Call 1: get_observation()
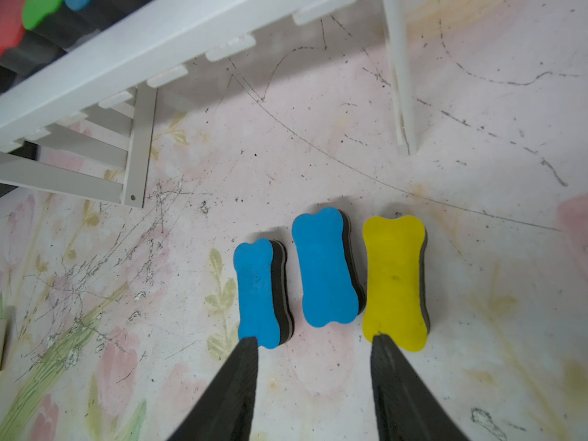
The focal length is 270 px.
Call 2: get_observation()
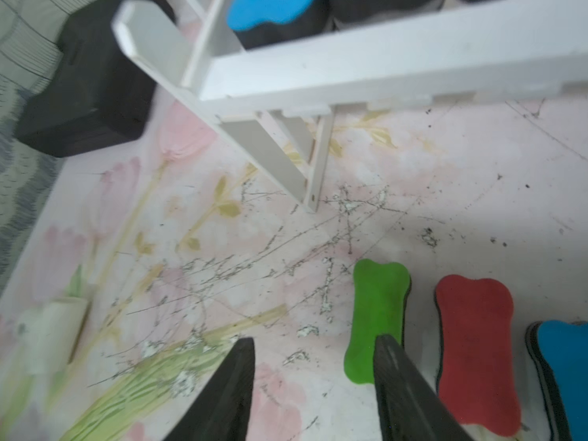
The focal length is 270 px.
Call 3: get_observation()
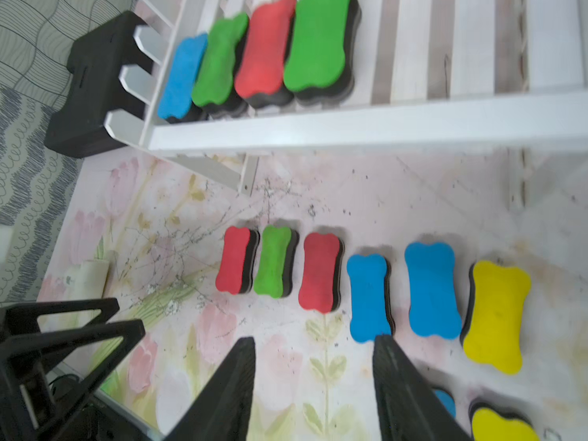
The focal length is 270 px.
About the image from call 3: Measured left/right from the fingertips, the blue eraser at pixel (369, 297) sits 5.0 centimetres right.
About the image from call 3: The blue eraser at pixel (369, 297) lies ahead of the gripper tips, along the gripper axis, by 11.4 centimetres.
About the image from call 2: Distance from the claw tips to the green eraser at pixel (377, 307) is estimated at 8.7 centimetres.
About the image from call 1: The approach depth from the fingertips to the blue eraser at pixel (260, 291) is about 8.2 centimetres.
